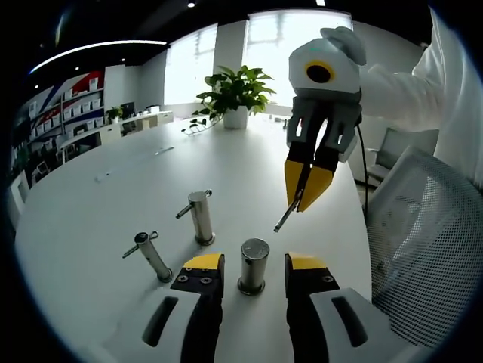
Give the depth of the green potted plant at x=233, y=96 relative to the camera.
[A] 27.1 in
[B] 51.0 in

A

